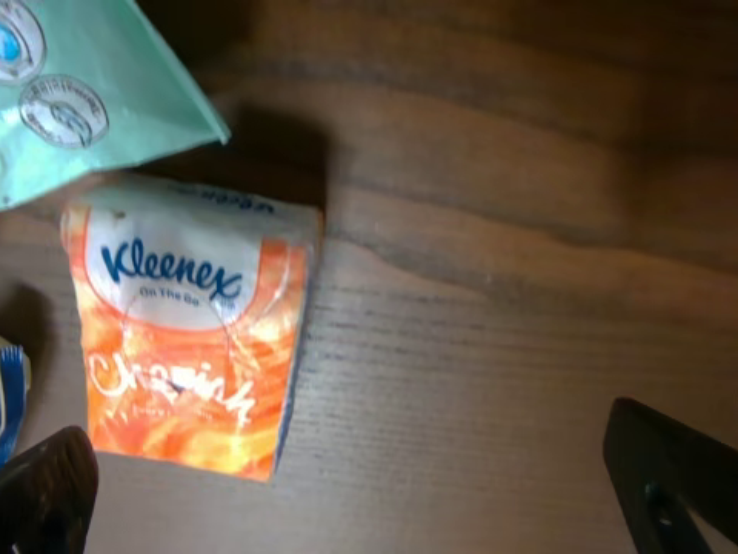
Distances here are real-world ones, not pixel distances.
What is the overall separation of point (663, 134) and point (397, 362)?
8.9cm

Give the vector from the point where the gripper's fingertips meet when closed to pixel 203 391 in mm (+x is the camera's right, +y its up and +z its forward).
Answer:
(-33, 7, 22)

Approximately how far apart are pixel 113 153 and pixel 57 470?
0.059 metres

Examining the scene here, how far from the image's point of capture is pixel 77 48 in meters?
0.081

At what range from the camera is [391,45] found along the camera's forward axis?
0.108m

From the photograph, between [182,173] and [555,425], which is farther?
[555,425]

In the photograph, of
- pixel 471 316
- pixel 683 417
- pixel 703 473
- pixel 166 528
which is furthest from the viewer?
pixel 166 528

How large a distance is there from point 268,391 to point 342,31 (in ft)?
0.271

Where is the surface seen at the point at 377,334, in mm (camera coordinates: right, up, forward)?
(2, -17, 146)

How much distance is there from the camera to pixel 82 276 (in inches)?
4.00

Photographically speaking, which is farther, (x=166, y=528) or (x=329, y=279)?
(x=166, y=528)

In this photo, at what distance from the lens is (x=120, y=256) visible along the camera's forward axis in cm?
10.0

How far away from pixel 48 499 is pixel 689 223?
15.1cm

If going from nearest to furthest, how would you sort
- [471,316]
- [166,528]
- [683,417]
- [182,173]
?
[182,173] → [471,316] → [683,417] → [166,528]

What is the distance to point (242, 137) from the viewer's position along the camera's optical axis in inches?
4.61

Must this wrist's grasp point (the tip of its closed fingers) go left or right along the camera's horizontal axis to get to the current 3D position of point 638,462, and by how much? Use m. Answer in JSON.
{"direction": "right", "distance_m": 0.049}

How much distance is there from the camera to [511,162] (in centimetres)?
12.2

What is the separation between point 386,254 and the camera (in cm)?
13.3

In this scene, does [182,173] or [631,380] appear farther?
[631,380]

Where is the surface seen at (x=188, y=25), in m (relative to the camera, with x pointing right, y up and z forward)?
(-0.039, 0.054, 0.105)

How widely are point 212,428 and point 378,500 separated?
0.276 ft

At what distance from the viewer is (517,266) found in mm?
136

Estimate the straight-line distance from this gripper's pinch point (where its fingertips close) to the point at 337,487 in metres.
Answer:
0.092

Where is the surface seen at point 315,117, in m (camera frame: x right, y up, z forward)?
(-0.013, 0.037, 0.115)

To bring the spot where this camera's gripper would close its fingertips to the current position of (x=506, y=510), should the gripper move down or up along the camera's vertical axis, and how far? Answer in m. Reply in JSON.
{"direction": "down", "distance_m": 0.050}

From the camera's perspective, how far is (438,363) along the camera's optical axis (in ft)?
0.495
